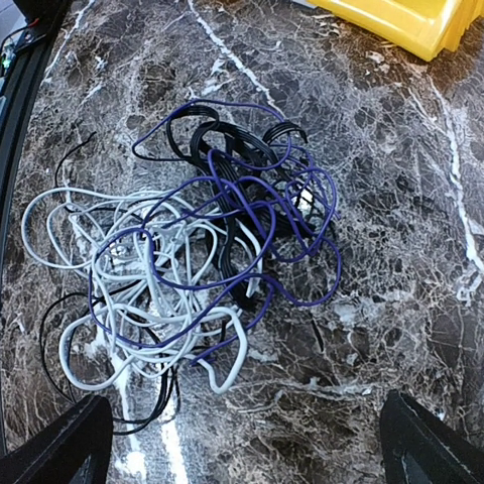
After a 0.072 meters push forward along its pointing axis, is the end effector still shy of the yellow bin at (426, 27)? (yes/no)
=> Yes.
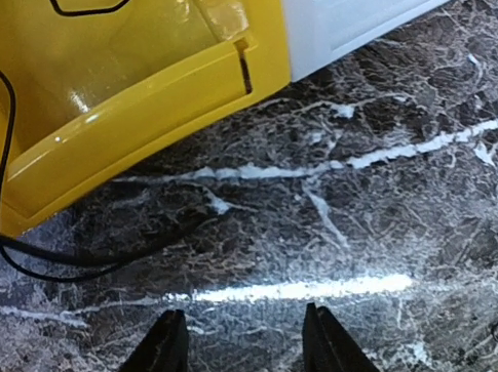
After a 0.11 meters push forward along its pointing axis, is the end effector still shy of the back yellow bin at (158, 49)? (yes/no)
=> No.
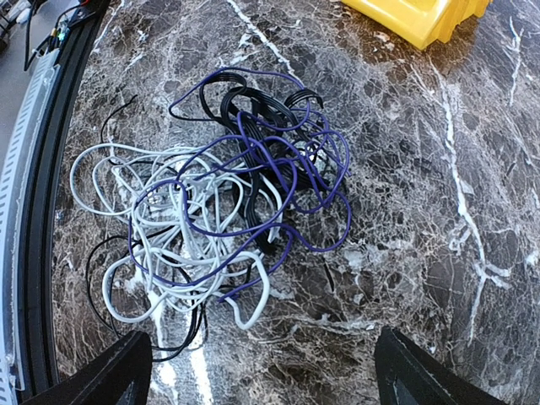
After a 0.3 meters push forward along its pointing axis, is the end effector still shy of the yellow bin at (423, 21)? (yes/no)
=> No.
